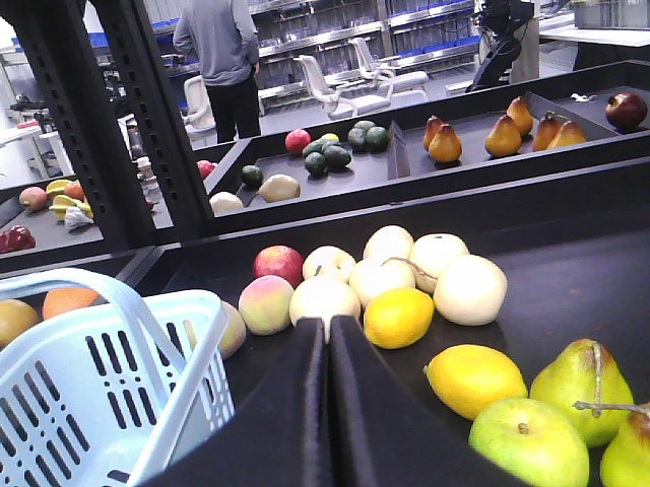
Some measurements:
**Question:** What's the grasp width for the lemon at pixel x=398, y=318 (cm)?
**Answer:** 7.7 cm

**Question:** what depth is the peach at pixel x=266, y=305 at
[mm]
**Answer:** 639 mm

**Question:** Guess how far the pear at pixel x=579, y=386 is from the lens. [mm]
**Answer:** 382 mm

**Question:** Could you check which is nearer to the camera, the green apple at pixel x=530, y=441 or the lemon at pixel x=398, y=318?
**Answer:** The green apple

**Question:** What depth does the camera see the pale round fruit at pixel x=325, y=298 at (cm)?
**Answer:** 58.7 cm

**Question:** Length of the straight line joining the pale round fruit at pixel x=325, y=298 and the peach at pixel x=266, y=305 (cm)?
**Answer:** 9.2 cm

